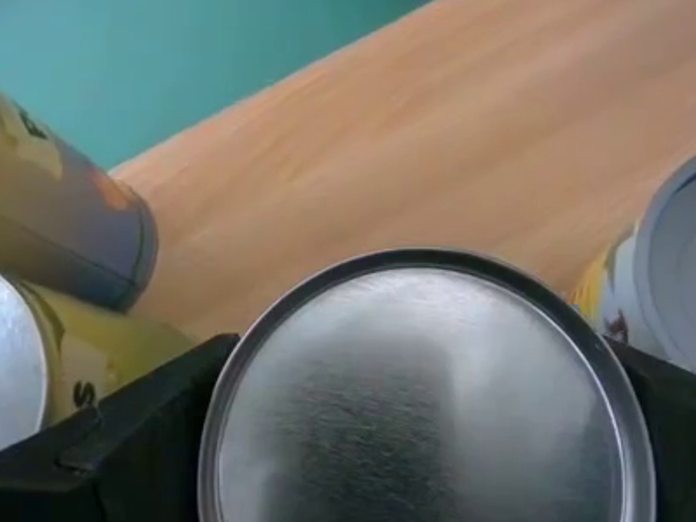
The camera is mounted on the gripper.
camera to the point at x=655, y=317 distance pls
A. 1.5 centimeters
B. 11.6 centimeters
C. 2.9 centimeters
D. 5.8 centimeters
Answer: B. 11.6 centimeters
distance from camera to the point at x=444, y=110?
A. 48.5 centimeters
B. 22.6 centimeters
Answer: B. 22.6 centimeters
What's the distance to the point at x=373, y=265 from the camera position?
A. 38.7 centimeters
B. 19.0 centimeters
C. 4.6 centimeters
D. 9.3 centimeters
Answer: D. 9.3 centimeters
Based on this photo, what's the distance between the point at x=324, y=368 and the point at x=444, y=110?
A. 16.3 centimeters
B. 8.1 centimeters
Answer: A. 16.3 centimeters
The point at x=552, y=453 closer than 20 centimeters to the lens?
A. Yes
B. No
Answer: A. Yes
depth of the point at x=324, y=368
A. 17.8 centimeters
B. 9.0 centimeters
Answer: B. 9.0 centimeters
